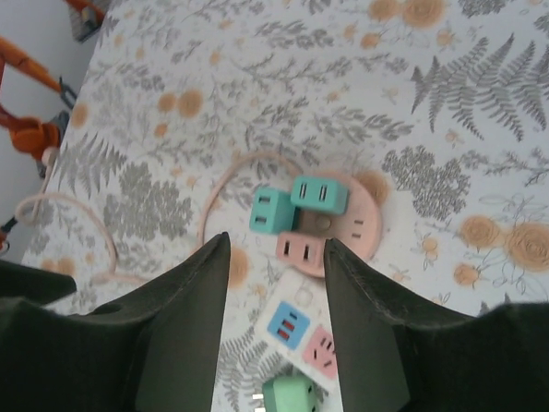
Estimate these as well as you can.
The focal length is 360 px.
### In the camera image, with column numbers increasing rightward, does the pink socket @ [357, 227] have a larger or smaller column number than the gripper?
Larger

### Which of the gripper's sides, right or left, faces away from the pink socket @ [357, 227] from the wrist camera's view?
Left

